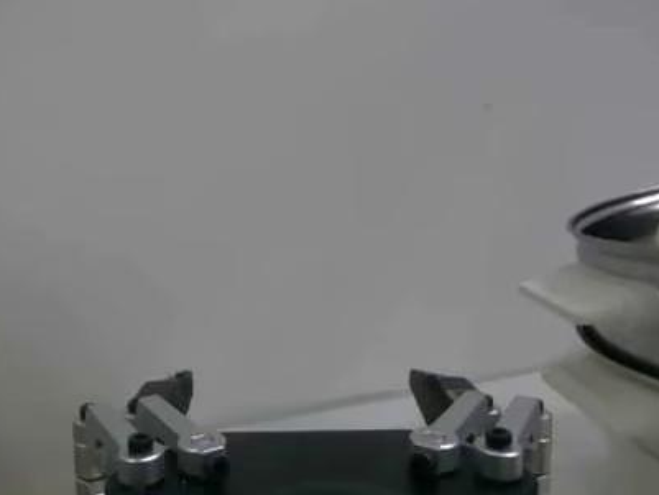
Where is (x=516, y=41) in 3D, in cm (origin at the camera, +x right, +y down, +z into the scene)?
(20.5, -22.6, 61.9)

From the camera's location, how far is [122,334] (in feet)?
2.133

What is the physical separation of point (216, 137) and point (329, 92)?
5.49 inches

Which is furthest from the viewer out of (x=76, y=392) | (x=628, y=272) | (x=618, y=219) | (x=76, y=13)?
(x=76, y=392)

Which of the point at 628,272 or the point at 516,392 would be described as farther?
the point at 516,392

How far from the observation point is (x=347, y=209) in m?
0.640

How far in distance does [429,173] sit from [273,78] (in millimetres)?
209

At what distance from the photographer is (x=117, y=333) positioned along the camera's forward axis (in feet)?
2.131

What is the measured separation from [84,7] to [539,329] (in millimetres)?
652

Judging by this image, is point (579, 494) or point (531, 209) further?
point (531, 209)

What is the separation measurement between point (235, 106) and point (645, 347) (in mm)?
467

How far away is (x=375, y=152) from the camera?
63.1cm

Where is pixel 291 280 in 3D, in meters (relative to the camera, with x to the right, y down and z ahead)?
(-0.047, 0.040, 0.650)

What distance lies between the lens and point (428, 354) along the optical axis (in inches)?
26.47

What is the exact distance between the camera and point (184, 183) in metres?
0.625

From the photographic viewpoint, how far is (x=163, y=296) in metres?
0.645

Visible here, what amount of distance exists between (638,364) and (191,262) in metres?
0.472

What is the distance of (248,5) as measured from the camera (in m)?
0.599

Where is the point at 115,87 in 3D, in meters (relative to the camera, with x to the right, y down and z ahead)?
(-0.248, -0.185, 0.604)

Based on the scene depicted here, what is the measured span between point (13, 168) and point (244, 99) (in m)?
0.289

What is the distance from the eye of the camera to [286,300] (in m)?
0.654

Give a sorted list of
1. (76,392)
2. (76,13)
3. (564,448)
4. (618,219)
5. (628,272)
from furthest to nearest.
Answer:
(76,392) > (76,13) > (564,448) > (618,219) > (628,272)

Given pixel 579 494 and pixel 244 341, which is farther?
pixel 244 341
